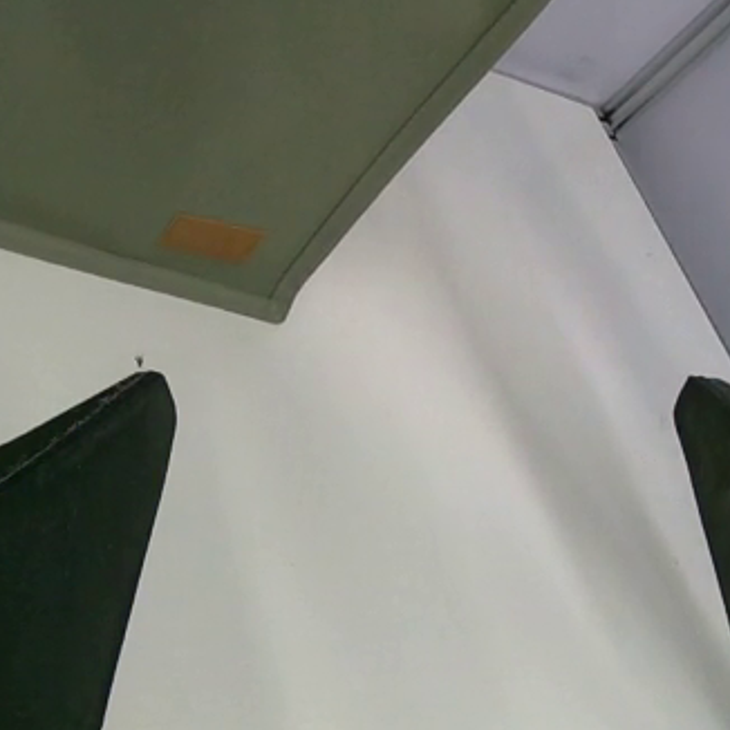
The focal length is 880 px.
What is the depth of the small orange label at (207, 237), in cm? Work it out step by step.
Physical size ≈ 4.8 cm
Edge pixels: (166, 228), (255, 248)
Apparent size = √((255 - 166)² + (248 - 228)²) = 91 px
Depth = focal length · physical size / apparent size = 880 · 4.8 / 91 = 46.4 cm
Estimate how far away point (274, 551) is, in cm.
42.6
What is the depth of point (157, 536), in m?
0.393
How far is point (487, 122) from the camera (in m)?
0.828
